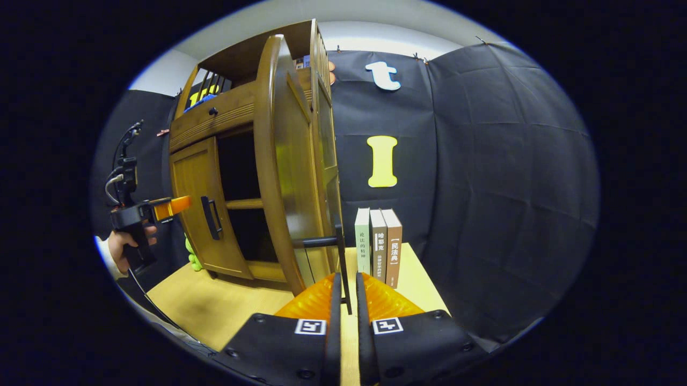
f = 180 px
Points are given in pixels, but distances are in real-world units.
The distance of point (374, 310) from point (251, 82) is about 53.9 cm.
A straight line from point (421, 261) to point (397, 151) would be 85.4 cm long.
Weighing point (211, 272) against point (374, 310) for camera distance, the nearer is point (374, 310).
Relative to the camera, point (251, 82) sits at a depth of 30.4 cm.
Looking through the camera, point (353, 266) is about 63.9 cm away.
Checking point (421, 261) against point (397, 151), the farther from the camera turns out to be point (421, 261).
A string stretched from point (462, 185) to point (211, 272) would measure 129.1 cm.
The depth of point (462, 185) is 74.8 cm.
